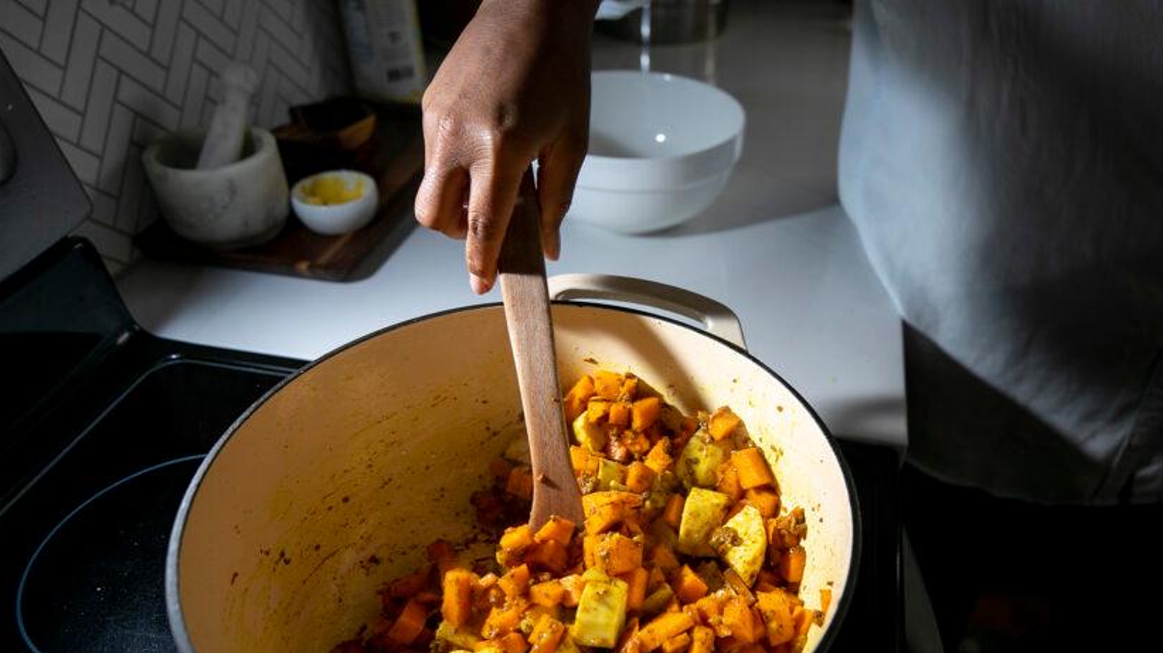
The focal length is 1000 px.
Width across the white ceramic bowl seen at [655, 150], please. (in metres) It's about 0.173 metres across.
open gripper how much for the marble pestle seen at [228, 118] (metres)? Looks like 0.029 metres.
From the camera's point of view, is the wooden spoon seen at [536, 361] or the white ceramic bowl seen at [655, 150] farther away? The white ceramic bowl, it's more distant.
